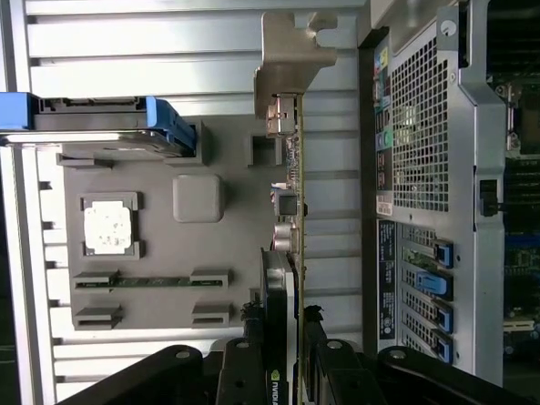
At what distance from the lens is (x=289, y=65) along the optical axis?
12.3cm

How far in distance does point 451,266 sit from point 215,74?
10.51 inches

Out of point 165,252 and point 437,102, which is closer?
point 437,102

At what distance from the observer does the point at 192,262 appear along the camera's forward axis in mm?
352

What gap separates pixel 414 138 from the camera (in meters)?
0.27

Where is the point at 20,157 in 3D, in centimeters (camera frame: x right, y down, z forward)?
(-24.8, -4.4, 34.8)

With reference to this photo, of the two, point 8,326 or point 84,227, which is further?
point 8,326

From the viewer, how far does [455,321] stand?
0.21 metres

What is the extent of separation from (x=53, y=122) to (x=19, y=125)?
0.054ft

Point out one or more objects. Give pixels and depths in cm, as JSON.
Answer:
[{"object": "slatted metal tabletop", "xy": [152, 45], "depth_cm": 34.7}, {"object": "grey parts tray", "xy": [229, 253], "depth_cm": 35.4}, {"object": "processor chip", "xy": [109, 227], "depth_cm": 33.2}, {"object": "gpu", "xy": [295, 218], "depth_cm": 15.0}, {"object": "memory stick", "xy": [145, 283], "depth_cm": 33.0}, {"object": "hard drive", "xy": [89, 122], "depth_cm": 19.8}]

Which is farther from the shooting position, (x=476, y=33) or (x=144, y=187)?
(x=144, y=187)

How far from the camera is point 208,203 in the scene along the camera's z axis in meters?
0.21

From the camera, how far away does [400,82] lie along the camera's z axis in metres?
0.29

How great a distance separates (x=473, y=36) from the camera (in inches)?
8.11

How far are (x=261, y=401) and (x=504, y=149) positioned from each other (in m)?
0.19

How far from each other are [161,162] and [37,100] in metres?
0.15

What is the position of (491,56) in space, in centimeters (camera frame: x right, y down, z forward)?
(20.7, -13.6, 34.1)

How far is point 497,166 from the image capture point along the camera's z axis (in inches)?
7.62
